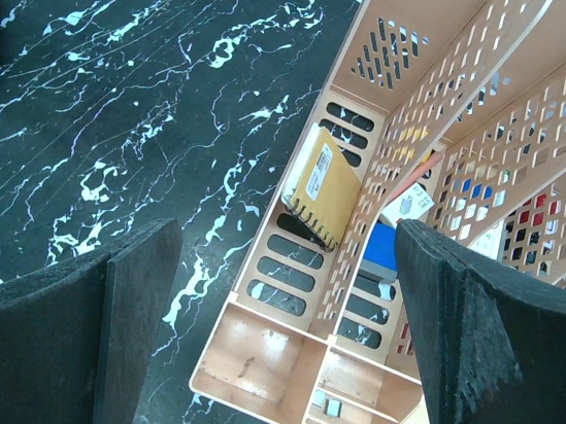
**Distance, please: fingertips to the peach slotted organizer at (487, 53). [centimetres] Reply in plain English.**
The Euclidean distance from the gripper fingertips to the peach slotted organizer is 18 cm.

**How far do the arm's fingertips sit from the notebook at (322, 186)? [centimetres] Reply in plain English.**
The straight-line distance between the gripper tips and the notebook at (322, 186) is 21 cm.

